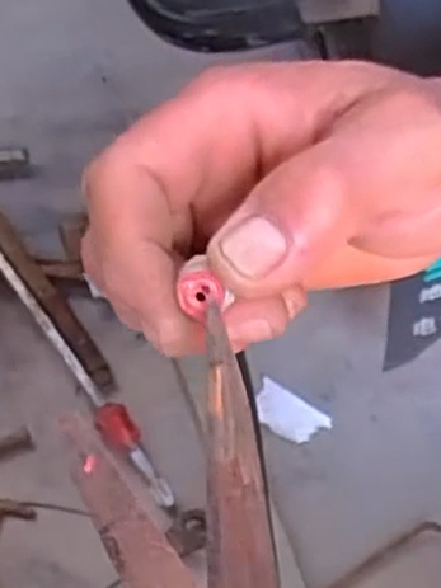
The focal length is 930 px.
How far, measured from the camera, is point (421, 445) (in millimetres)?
656

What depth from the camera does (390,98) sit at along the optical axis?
0.246 metres

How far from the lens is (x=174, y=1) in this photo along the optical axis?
1.873 feet

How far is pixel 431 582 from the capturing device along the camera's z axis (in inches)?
23.86

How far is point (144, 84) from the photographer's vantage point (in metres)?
0.836

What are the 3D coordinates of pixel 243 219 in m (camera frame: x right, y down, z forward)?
(0.005, -0.017, 0.228)

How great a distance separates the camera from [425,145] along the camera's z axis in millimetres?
234

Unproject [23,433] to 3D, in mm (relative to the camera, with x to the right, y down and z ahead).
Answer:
(-140, 99, 648)

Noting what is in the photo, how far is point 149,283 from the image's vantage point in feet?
0.746

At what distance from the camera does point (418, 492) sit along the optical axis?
63.6 cm

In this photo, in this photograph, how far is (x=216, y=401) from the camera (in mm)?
207

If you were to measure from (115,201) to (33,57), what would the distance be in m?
0.677

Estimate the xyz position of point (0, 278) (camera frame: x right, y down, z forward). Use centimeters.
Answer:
(-16.7, -1.1, 70.5)
